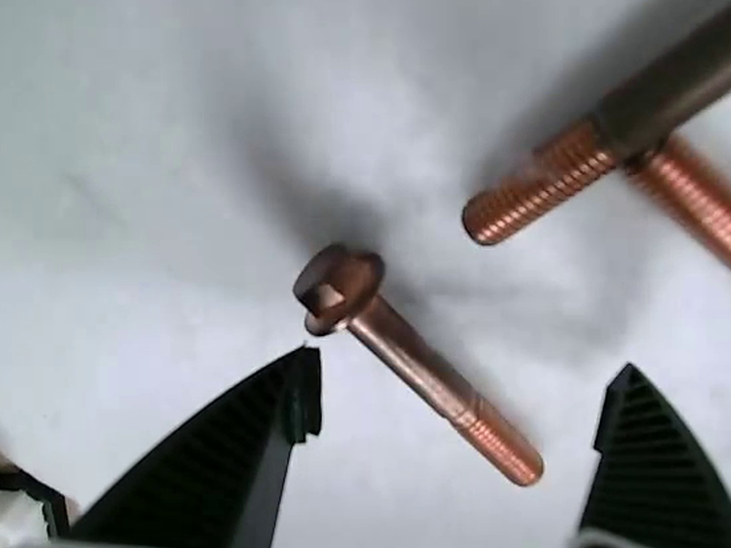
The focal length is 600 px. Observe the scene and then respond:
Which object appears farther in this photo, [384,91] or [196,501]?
[384,91]

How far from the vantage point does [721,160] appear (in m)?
0.10

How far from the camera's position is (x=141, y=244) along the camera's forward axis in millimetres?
145

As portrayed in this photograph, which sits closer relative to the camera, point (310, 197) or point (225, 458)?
point (225, 458)

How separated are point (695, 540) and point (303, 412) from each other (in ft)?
0.23

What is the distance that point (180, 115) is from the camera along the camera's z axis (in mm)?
123

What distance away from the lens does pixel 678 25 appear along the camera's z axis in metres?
0.09

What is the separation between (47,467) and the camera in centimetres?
21.6

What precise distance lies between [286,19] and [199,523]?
0.09m

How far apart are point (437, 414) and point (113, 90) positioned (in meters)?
0.10

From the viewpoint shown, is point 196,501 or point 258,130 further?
point 258,130

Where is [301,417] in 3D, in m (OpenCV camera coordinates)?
(-0.013, 0.029, 0.118)

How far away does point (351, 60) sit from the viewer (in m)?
0.11

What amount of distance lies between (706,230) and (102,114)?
4.66 inches

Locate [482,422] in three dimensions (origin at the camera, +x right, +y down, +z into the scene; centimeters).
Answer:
(2.6, 3.4, 13.5)

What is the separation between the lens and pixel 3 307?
0.569 feet

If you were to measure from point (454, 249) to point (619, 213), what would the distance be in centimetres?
3.1

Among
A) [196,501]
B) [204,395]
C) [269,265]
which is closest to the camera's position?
[196,501]

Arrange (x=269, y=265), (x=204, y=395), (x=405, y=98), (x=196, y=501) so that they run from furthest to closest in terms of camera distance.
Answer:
(x=204, y=395) > (x=269, y=265) > (x=405, y=98) > (x=196, y=501)

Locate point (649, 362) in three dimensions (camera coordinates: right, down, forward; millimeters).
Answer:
(58, 18, 125)

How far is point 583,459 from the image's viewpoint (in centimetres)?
14.3

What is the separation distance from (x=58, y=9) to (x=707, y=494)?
5.61 inches

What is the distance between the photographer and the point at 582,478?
147 millimetres
